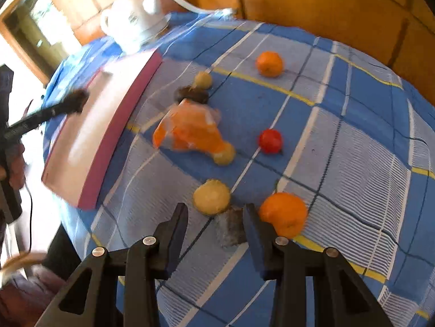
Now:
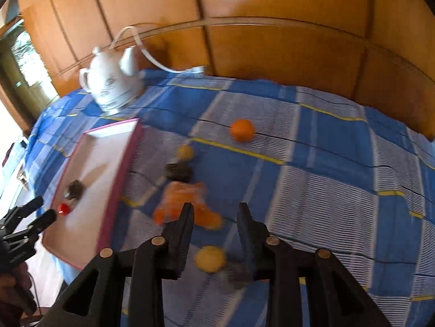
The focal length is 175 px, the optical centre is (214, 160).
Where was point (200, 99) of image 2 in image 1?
[226, 35]
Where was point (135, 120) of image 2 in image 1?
[151, 51]
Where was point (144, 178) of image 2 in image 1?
[152, 104]
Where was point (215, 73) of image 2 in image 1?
[245, 17]
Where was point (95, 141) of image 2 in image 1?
[110, 76]
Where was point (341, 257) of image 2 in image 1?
[367, 230]
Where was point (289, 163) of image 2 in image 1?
[321, 105]
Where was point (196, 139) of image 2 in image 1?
[218, 69]
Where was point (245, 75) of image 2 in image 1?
[277, 22]
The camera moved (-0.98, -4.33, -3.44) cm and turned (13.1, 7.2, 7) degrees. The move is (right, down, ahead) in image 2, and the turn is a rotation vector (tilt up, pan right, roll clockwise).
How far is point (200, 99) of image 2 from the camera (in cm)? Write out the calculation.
Match in image 1: (226, 35)
Lens distortion: too large to triangulate
Estimated depth ≈ 38.1 cm
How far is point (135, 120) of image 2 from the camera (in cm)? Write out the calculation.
Match in image 1: (151, 51)
Lens distortion: too large to triangulate
Estimated depth ≈ 32.7 cm
